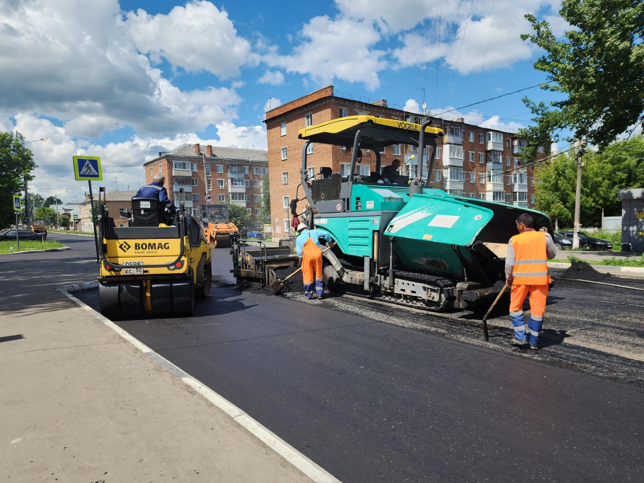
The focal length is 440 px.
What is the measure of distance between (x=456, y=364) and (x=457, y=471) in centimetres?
188

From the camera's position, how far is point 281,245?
1056 centimetres

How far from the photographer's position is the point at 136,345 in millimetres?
4961

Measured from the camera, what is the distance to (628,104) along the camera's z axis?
13023 mm

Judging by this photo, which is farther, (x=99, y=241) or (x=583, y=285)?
(x=583, y=285)

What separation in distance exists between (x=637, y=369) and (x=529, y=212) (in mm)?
2510

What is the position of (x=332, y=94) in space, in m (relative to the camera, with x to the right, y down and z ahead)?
(0.81, -11.35, 34.00)

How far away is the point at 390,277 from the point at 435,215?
1.30m

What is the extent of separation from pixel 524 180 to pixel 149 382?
54.0 metres

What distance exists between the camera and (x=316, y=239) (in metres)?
8.00

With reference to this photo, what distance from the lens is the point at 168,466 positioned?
257cm

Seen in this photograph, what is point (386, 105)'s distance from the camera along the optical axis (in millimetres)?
34688

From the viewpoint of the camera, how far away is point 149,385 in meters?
3.78

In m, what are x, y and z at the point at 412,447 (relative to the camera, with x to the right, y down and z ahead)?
(0.59, 1.35, 2.88)

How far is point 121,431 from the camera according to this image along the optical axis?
9.84ft

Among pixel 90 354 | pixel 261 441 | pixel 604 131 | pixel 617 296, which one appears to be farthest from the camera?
pixel 604 131

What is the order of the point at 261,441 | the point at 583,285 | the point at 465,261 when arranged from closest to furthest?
the point at 261,441
the point at 465,261
the point at 583,285

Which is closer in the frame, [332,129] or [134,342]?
[134,342]

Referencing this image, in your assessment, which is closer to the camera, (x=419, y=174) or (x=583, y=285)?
(x=419, y=174)

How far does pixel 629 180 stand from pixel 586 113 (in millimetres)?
24115

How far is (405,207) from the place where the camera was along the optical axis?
672 centimetres

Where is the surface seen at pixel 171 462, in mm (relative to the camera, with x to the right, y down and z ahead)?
(-896, 1315, 2611)

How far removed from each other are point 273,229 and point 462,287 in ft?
116
